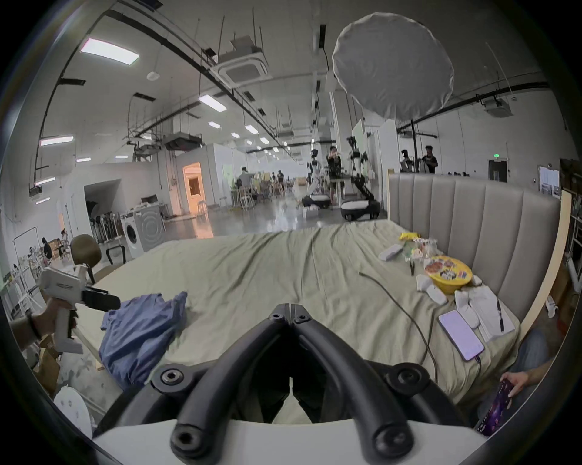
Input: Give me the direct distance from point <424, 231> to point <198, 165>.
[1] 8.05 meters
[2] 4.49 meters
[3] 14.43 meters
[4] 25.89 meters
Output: 1
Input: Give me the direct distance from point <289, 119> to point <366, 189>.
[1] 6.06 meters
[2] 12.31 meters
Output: 1
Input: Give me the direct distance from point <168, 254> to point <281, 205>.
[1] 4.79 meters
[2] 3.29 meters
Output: 1
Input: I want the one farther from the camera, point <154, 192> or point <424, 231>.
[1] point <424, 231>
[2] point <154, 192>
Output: 2
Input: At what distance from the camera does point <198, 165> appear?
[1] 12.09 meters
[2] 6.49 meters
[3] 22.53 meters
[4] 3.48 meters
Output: 2
